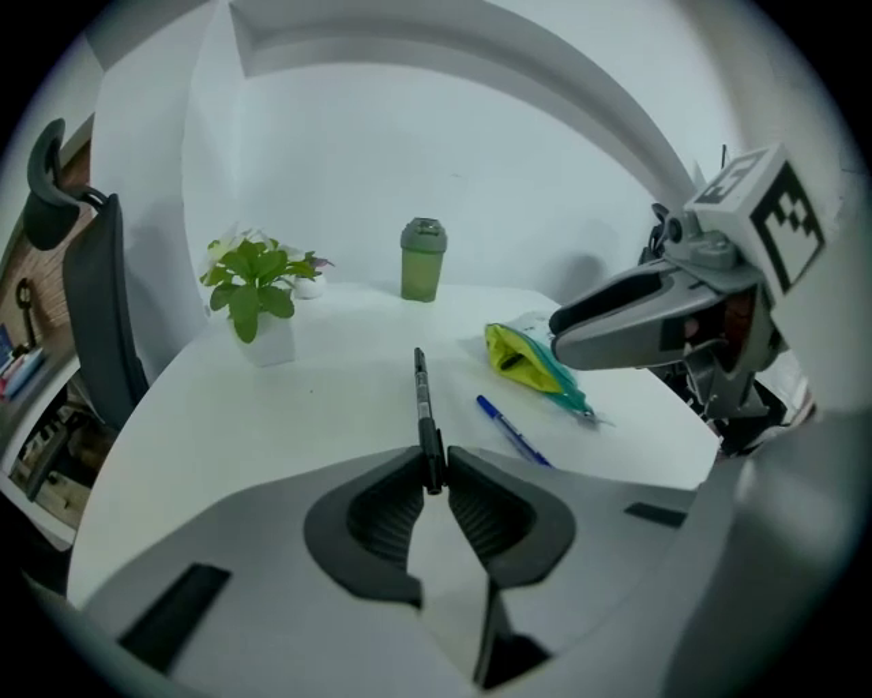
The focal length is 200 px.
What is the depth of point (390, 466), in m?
0.082
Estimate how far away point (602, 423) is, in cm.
18.7
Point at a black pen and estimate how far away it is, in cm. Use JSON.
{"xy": [431, 483], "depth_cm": 9.7}
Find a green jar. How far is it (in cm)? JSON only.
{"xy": [425, 240], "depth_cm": 32.9}
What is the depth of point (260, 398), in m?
0.161
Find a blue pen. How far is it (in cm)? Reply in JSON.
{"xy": [512, 435], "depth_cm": 16.3}
